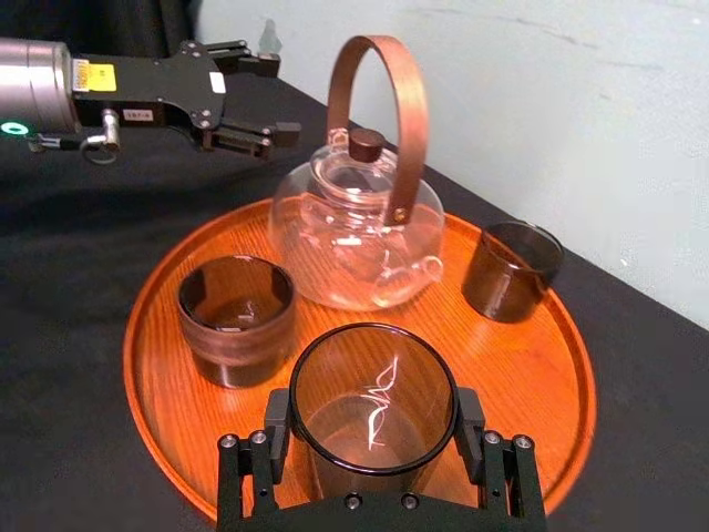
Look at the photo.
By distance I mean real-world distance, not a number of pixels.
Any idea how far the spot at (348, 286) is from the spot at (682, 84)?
Approximately 30.6 centimeters.
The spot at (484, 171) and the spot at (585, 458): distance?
Approximately 33.3 centimeters.
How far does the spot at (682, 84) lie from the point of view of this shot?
Approximately 33.9 centimeters.
